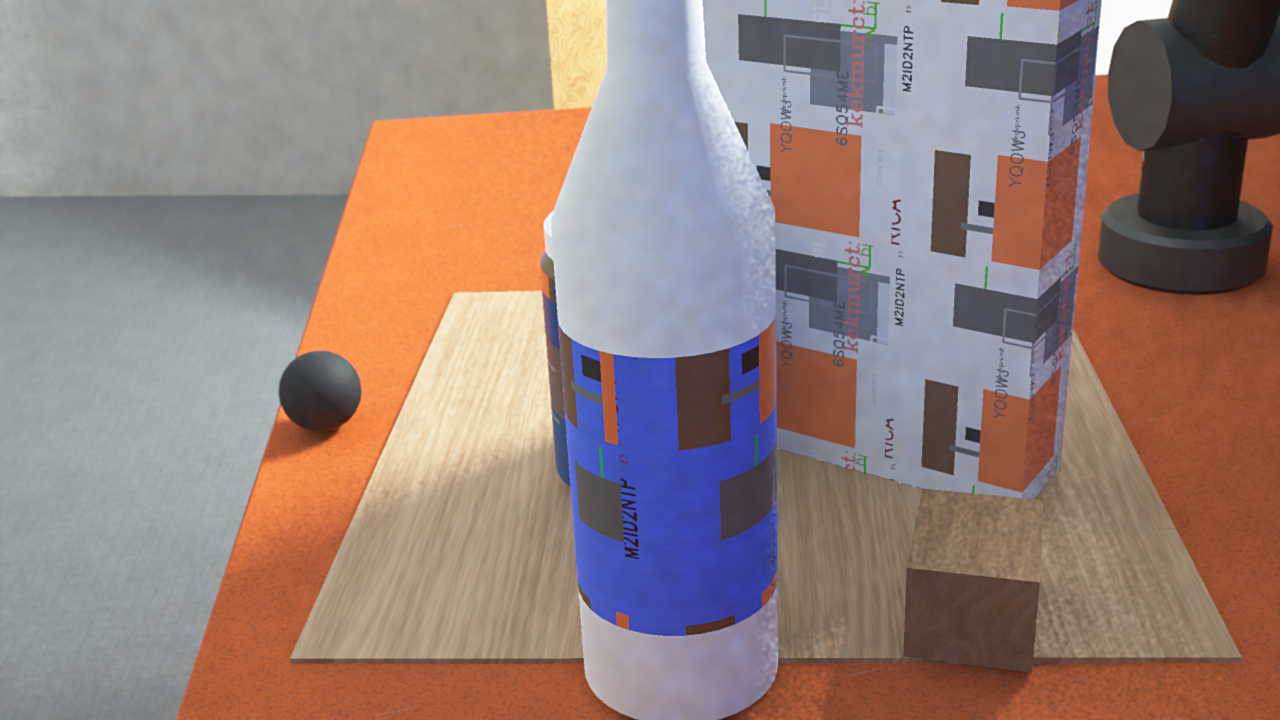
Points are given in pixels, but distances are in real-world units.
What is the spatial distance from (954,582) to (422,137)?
822 mm

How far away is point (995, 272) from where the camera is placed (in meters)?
0.62

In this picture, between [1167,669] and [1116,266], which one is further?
[1116,266]

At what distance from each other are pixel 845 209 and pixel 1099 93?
2.403 ft

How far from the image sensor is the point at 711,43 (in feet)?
2.15

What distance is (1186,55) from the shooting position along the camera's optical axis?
0.83m

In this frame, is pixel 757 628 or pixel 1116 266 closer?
pixel 757 628

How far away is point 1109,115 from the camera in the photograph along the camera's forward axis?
1225 millimetres

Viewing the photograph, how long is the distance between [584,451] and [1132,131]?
515 millimetres

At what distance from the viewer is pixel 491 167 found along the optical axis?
1172mm

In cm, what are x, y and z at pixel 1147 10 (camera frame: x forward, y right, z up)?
(299.3, 104.5, 71.9)

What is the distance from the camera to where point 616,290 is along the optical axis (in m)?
0.47

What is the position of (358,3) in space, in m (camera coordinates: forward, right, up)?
(3.175, -0.615, 0.778)

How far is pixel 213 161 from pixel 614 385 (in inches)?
121.64

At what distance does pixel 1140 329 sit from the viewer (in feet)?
2.75

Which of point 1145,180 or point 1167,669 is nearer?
point 1167,669

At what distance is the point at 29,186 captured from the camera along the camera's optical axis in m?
3.46
